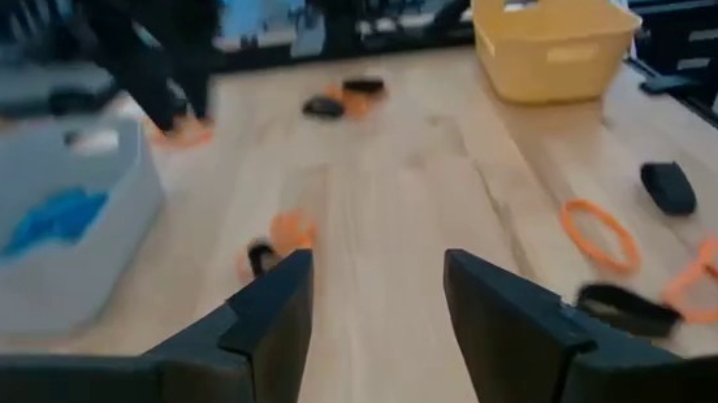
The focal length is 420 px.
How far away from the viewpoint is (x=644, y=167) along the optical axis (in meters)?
0.35

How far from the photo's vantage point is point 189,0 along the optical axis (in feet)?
0.83

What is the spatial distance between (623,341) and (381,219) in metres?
0.30

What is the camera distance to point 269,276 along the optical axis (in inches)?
3.43

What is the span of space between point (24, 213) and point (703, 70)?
2.991ft

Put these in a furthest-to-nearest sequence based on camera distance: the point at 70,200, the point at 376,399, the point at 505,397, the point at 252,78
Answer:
the point at 252,78
the point at 70,200
the point at 376,399
the point at 505,397

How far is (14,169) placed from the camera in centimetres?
38.0

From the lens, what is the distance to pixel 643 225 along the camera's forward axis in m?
0.32

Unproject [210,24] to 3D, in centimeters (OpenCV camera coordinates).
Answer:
(-9.7, -11.6, 27.0)

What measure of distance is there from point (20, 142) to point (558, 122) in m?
0.54

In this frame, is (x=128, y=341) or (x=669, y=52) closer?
(x=128, y=341)

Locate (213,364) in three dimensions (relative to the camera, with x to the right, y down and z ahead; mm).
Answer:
(-16, 18, 46)

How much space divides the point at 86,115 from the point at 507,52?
1.854 feet

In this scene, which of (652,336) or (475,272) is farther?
(652,336)

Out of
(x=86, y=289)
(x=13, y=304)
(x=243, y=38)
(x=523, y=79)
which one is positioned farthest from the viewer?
(x=243, y=38)

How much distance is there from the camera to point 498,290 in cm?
8.2

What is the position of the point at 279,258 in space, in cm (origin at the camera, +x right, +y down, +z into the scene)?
(-6.3, 4.4, 32.7)

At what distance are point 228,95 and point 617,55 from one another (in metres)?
0.48

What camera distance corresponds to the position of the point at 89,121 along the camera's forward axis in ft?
1.28

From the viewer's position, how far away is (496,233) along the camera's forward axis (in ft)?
1.09

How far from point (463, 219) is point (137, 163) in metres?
0.28

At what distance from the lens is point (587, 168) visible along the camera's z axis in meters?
0.38
